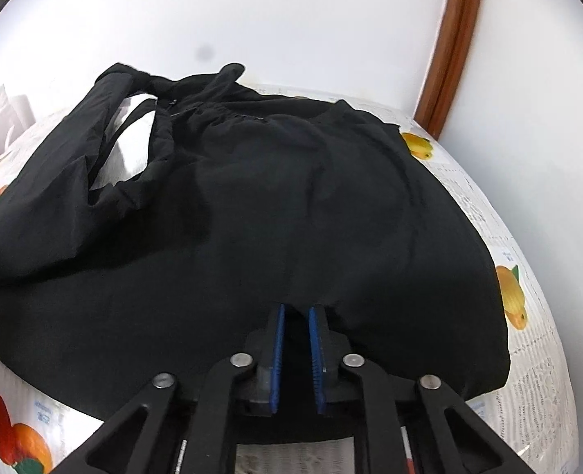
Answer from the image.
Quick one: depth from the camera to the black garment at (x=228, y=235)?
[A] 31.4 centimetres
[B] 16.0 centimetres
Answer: [B] 16.0 centimetres
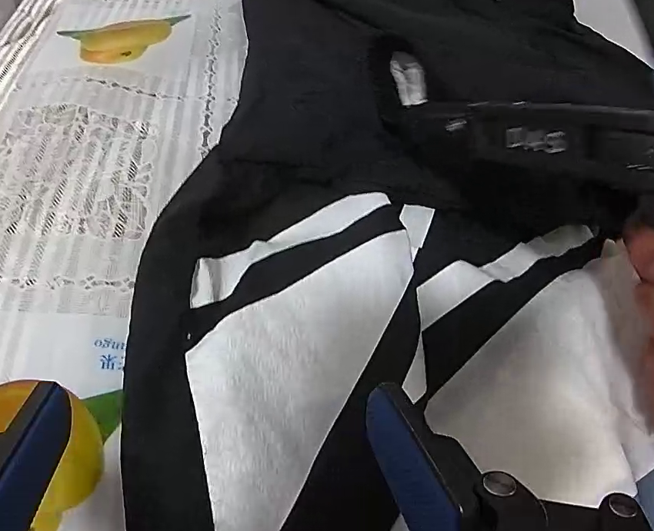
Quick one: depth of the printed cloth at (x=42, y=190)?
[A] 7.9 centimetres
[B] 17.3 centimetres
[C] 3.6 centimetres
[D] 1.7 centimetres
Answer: [B] 17.3 centimetres
